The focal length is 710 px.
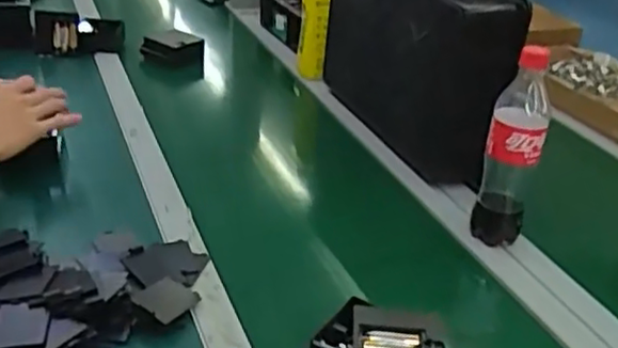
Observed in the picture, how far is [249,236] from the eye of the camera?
4.979 ft

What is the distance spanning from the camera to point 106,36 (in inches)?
54.62

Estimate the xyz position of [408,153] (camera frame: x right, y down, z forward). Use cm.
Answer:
(15.3, -3.2, 109.5)

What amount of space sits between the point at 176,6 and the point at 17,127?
44.23 inches

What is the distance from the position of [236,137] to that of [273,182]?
4.66 inches

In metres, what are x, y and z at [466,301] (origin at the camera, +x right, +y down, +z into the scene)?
(0.210, 0.169, 0.951)

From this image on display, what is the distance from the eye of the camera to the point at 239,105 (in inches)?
56.29

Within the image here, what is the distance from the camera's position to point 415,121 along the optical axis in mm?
1033

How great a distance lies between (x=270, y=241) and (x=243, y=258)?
2.95 inches

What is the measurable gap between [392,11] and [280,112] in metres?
0.398

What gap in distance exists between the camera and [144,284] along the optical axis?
726mm

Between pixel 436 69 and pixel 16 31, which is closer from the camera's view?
pixel 436 69

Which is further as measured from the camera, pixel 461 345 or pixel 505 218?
pixel 461 345

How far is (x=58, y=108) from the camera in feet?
3.037

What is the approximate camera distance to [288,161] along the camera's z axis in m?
1.419

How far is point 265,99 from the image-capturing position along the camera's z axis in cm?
139.6

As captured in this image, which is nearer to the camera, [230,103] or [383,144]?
[383,144]

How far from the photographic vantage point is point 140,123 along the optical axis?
3.520 ft

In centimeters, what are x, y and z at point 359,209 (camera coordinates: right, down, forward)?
(9.7, 6.9, 138.4)

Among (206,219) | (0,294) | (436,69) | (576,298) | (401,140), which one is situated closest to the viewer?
(0,294)

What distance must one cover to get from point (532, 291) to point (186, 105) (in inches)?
31.09

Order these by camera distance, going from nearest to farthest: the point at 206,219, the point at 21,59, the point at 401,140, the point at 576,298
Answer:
the point at 576,298
the point at 401,140
the point at 21,59
the point at 206,219

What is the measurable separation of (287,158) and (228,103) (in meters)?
0.189
